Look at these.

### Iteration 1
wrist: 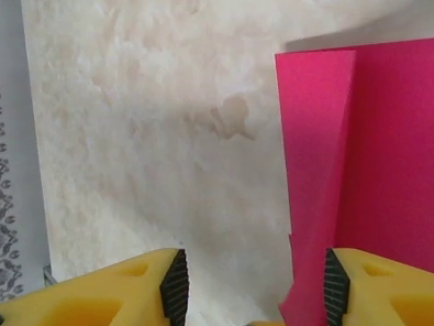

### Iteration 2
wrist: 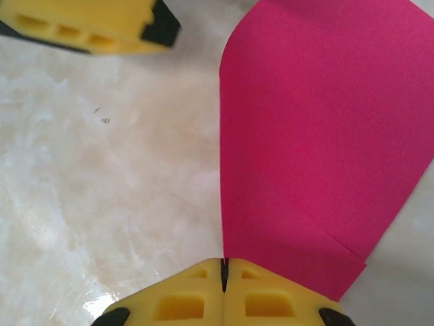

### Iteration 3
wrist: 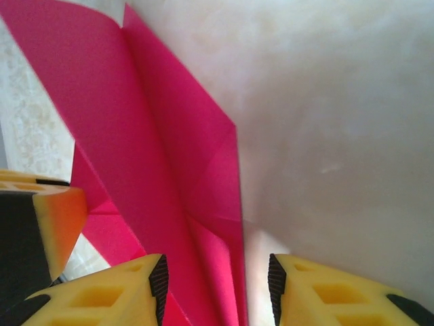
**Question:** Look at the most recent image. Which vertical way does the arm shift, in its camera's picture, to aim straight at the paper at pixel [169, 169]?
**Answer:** up

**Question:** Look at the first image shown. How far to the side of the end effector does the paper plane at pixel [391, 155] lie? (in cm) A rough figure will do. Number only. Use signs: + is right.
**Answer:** +6

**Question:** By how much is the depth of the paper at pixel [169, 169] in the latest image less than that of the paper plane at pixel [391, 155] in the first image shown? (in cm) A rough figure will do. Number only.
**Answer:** 5

